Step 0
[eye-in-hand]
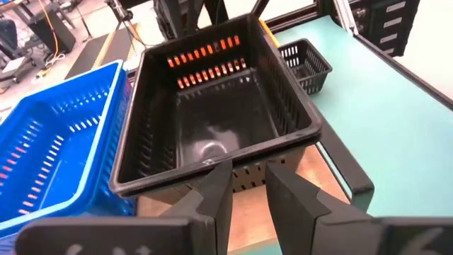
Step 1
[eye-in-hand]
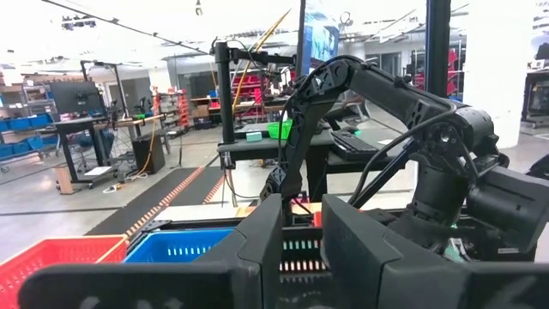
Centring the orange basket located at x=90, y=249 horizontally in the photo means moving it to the right.
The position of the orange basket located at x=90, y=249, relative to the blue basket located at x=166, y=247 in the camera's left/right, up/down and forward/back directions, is 126 mm left, 20 mm down and 53 mm forward.
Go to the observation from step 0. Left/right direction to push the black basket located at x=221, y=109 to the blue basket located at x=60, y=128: left.
